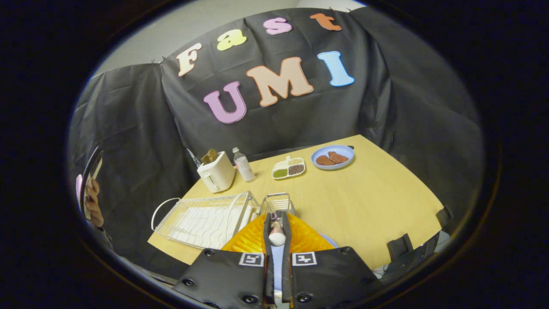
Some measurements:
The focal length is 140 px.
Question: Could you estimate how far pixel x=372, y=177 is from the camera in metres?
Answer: 0.405 m

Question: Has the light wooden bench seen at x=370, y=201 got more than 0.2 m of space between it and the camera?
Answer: yes

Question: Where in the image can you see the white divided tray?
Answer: x=288, y=167

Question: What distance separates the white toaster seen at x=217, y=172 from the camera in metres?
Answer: 0.628 m

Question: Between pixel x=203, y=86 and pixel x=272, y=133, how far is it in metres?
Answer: 0.660 m

